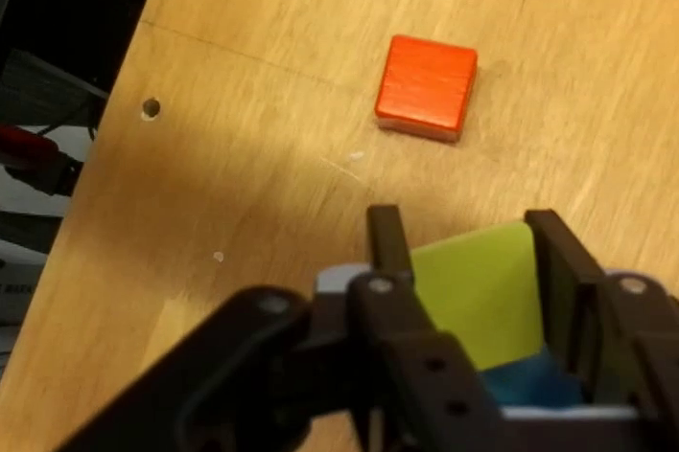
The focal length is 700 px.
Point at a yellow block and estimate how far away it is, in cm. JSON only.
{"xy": [482, 299], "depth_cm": 15.6}
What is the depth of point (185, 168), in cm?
34.1
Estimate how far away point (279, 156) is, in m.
0.334
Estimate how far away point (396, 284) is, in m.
0.127
